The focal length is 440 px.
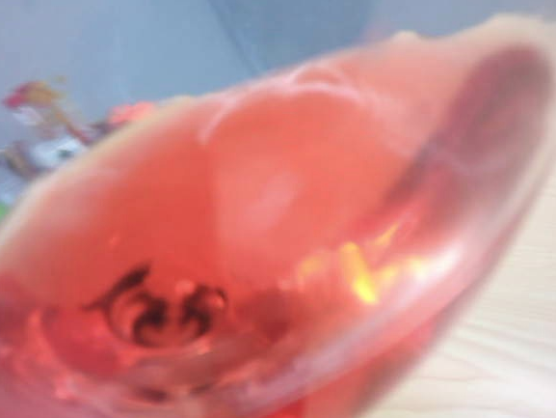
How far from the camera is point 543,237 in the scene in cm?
26.2

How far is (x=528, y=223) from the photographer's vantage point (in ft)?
0.91

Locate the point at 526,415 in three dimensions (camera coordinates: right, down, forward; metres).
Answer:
(0.105, 0.087, 0.187)

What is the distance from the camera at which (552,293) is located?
22.8 centimetres

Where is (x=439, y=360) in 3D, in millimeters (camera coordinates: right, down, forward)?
(84, 79, 230)

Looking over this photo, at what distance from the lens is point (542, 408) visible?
7.30 inches

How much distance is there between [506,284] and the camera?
24.8cm

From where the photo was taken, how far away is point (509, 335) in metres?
0.22

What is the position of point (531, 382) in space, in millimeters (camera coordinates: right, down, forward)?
(113, 77, 197)

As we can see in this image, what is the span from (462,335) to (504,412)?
0.159ft

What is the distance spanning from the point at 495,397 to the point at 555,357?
0.107 ft

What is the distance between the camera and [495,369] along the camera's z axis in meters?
0.21

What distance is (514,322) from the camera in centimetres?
22.6

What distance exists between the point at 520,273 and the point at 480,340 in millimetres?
50

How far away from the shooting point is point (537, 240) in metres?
0.26
